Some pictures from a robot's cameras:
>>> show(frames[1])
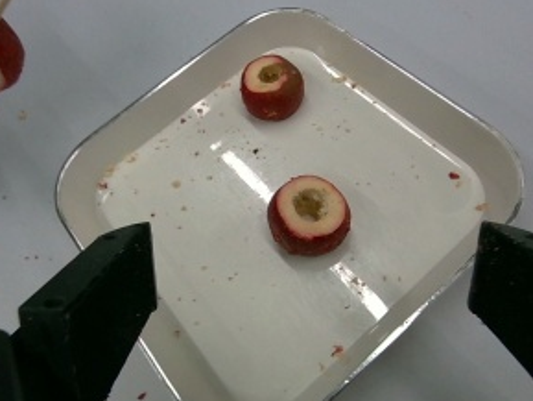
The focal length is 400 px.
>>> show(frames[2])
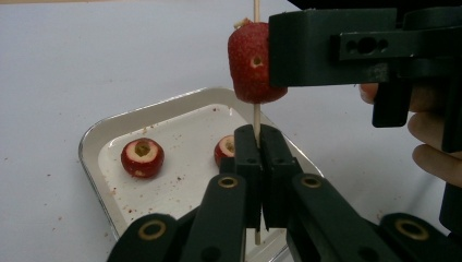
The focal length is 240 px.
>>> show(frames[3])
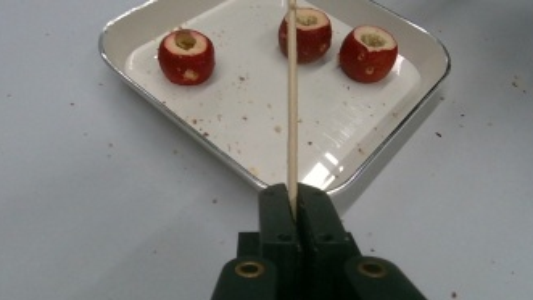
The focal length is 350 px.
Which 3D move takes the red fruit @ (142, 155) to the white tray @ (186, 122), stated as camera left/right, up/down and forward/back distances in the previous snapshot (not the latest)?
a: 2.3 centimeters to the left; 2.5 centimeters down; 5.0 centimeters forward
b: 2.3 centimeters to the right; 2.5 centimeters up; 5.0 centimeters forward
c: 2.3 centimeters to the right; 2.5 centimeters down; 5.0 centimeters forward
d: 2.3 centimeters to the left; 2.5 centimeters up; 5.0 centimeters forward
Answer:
b
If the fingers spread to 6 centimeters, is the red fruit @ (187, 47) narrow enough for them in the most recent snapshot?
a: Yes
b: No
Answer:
a
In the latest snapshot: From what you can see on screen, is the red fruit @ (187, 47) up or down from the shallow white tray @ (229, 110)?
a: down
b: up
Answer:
b
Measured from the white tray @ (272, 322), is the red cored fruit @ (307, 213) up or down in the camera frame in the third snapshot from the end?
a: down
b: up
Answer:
b
